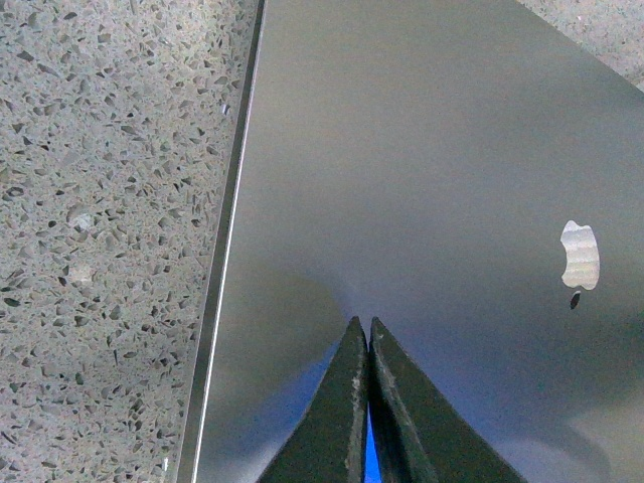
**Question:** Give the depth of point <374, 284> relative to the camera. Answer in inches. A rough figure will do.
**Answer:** 4 in

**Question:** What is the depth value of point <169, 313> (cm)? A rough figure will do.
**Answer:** 11 cm

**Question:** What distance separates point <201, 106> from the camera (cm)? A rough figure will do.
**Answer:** 11 cm

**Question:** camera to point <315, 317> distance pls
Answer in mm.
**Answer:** 103 mm

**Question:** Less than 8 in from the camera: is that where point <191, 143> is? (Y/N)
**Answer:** Y

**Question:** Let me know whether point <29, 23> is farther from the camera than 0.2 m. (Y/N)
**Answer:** N

